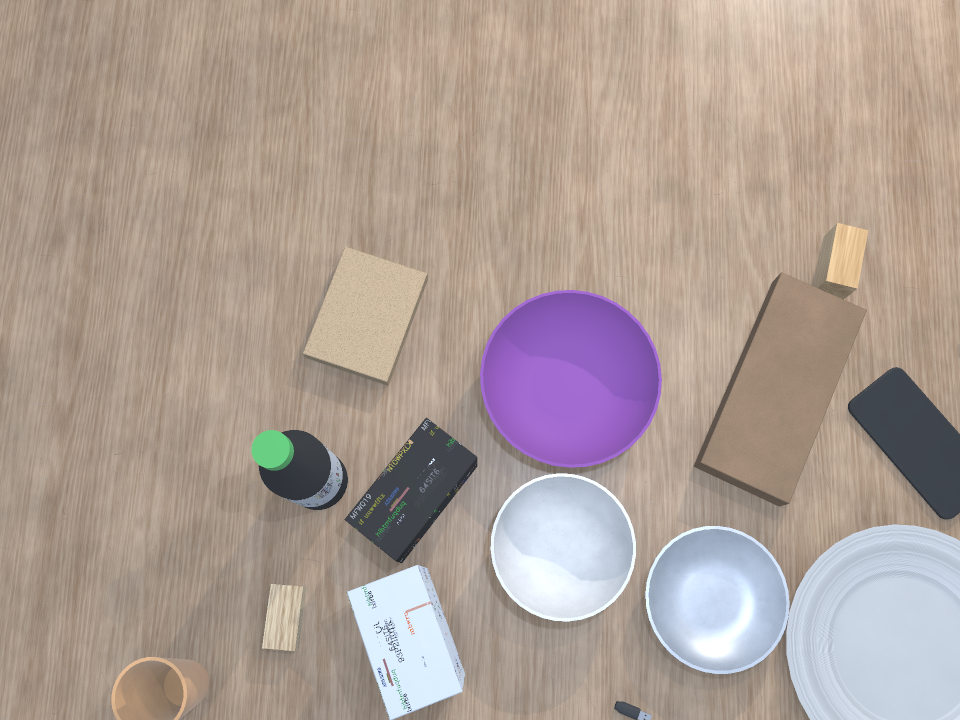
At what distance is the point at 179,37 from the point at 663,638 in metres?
0.835

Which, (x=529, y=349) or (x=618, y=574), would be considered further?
(x=529, y=349)

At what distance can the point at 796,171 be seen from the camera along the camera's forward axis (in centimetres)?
105.4

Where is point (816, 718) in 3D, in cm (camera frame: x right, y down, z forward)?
(31.8, 33.9, 90.9)

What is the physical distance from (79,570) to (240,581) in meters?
0.161

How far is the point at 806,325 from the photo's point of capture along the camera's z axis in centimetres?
97.9

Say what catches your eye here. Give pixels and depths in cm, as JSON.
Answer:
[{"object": "box", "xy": [366, 315], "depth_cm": 99.5}, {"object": "bottle", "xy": [300, 468], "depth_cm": 80.3}]

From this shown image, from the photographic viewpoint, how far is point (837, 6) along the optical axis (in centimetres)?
110.1

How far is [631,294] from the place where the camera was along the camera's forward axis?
1022 mm

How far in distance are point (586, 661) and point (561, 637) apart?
1.29 inches

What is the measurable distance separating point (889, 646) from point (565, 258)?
19.86 inches

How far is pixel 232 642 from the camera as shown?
3.083 feet

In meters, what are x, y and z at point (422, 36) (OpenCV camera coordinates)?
(-0.065, -0.368, 1.091)

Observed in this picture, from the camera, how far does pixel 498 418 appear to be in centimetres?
95.9

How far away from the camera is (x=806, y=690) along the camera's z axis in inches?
36.04

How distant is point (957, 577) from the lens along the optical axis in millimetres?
945
